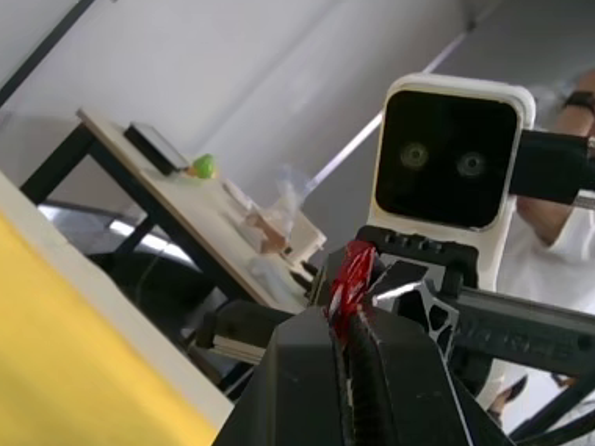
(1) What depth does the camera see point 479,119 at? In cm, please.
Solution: 18.8 centimeters
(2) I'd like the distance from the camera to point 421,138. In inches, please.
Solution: 7.7 inches
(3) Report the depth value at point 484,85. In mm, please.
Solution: 191 millimeters
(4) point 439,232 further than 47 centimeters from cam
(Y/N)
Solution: N
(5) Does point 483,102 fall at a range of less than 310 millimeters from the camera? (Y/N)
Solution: Y
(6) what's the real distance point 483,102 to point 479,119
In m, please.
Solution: 0.005 meters
